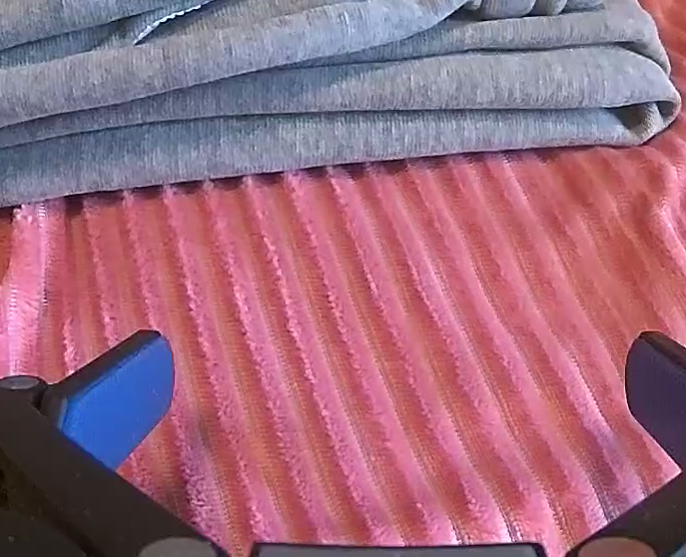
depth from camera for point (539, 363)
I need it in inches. 8
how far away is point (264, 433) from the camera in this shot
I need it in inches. 7
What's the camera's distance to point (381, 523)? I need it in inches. 7
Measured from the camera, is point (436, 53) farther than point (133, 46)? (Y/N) Y.
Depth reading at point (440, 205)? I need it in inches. 9
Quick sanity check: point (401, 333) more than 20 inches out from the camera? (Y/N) N.
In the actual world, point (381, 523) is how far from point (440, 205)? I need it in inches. 4
